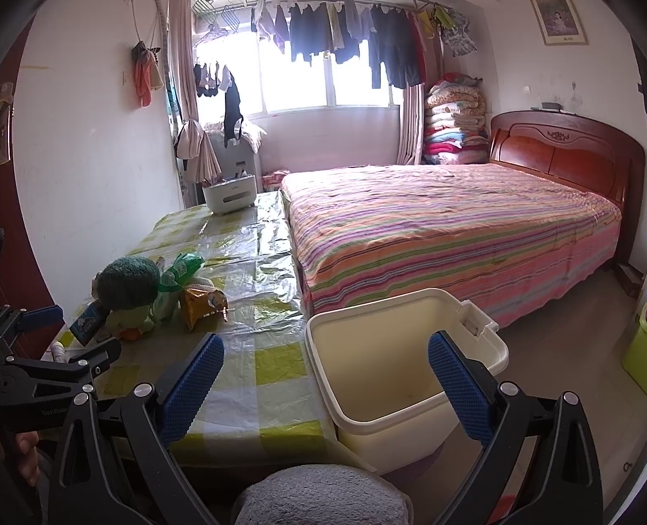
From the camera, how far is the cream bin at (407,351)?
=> It's roughly 0.37 m from the lens.
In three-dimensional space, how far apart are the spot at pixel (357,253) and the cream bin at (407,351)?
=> I'd say 0.22 m.
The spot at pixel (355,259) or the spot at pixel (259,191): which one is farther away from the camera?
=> The spot at pixel (259,191) lies farther out.
